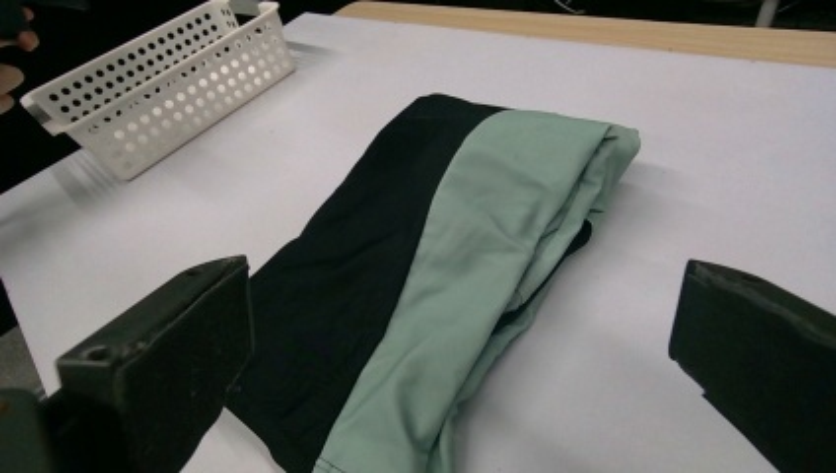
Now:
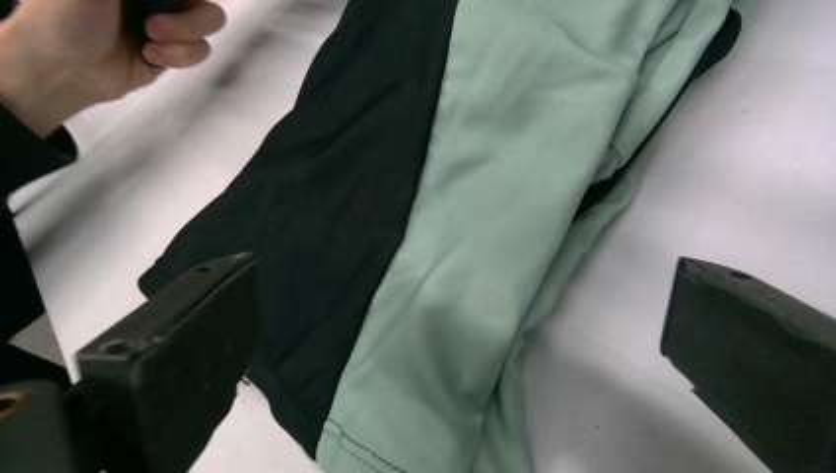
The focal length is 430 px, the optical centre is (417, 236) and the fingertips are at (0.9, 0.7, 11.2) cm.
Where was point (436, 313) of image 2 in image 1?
[404, 385]
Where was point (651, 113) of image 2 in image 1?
[541, 274]
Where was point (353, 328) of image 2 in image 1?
[344, 393]
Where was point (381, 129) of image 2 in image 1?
[376, 261]
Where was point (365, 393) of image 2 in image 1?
[350, 438]
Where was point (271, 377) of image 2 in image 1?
[274, 427]
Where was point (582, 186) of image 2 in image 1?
[498, 313]
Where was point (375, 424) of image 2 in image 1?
[356, 460]
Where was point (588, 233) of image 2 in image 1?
[501, 343]
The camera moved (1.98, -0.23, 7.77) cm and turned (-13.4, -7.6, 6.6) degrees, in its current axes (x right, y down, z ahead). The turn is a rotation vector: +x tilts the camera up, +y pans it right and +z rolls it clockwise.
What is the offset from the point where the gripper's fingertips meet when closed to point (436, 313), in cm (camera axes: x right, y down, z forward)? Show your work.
In image 1: (404, 385)
Lens distortion: small
Without the rotation = (404, 385) rotated by (13.4, 7.6, -6.6) degrees = (471, 277)
Parallax in y = 277 − 313 = -36 px
Pixels from centre = 277 − 236 = 41 px
Depth = (focal length × move down − pixels from centre × move ahead) ÷ parallax = (430 × (-0.23) − 41 × 7.77) ÷ (-36) = (-98.9 − 318.57) ÷ (-36) = -417.47 ÷ (-36) = 11.6 cm
Right of the camera = (x − centre x) × depth ÷ focal length = (436 − 417) × 11.6 ÷ 430 = 0.5 cm
Down from the camera = (y − centre y) × depth ÷ focal length = (313 − 236) × 11.6 ÷ 430 = 2.1 cm
Offset = (right, down, depth) − fingertips = (0.5, 2.1, 11.6) − (0.9, 0.7, 11.2) = (-0.4, 1.4, 0.4) cm
Between the fingers? maybe
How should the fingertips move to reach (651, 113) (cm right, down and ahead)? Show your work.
In image 1: (541, 274)
Lens distortion: small
Without the rotation = (541, 274) rotated by (13.4, 7.6, -6.6) degrees = (605, 153)
Parallax in x = 605 − 651 = -46 px
Pixels from centre = 605 − 417 = 188 px
Depth = (focal length × move right − pixels from centre × move ahead) ÷ parallax = (430 × 1.98 − 188 × 7.77) ÷ (-46) = (851.4 − 1460.76) ÷ (-46) = -609.36 ÷ (-46) = 13.2 cm
Right of the camera = (x − centre x) × depth ÷ focal length = (651 − 417) × 13.2 ÷ 430 = 7.2 cm
Down from the camera = (y − centre y) × depth ÷ focal length = (113 − 236) × 13.2 ÷ 430 = -3.8 cm
Offset = (right, down, depth) − fingertips = (7.2, -3.8, 13.2) − (0.9, 0.7, 11.2) = (6.3, -4.5, 2.0) cm
Between the fingers? no
